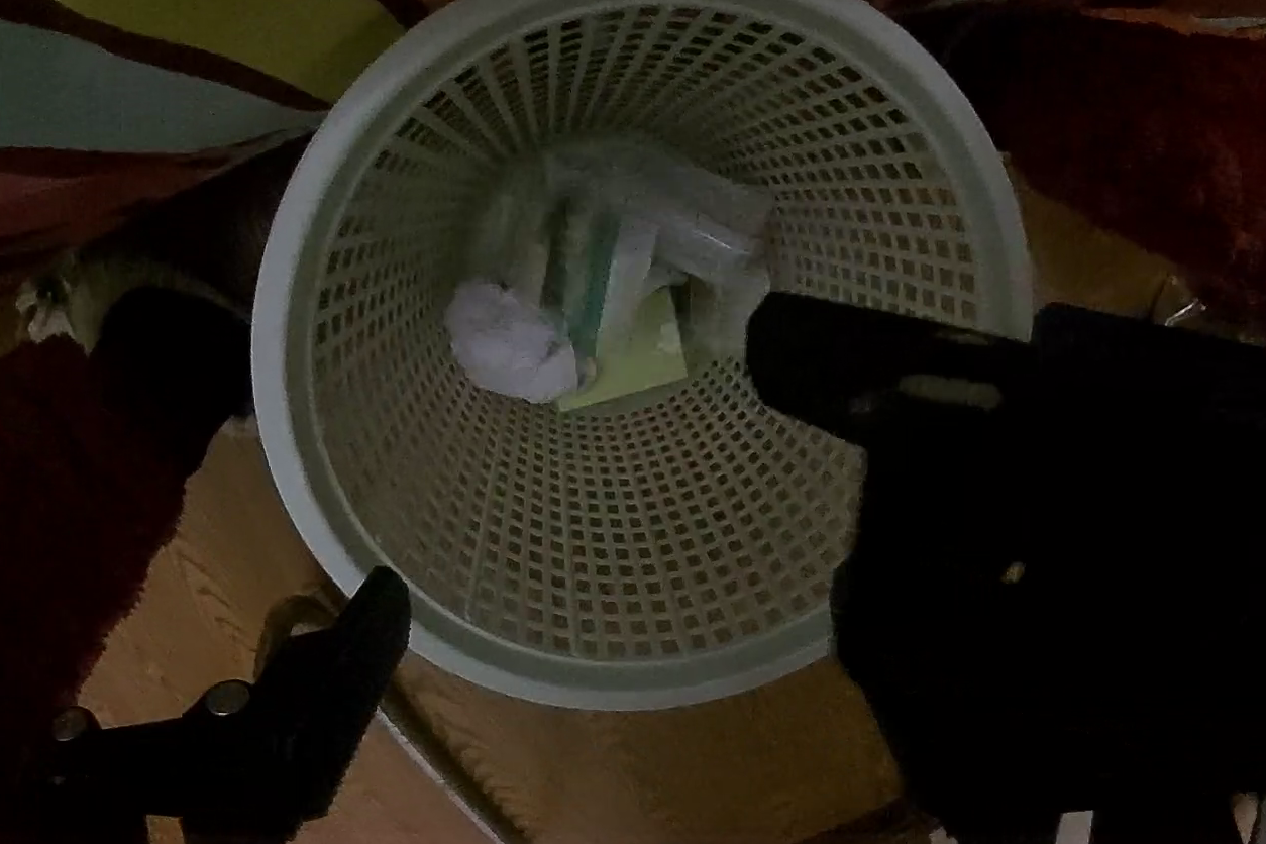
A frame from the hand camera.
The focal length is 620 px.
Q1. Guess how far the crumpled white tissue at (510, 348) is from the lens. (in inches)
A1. 11.7 inches

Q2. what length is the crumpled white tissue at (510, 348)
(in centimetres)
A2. 7.5 centimetres

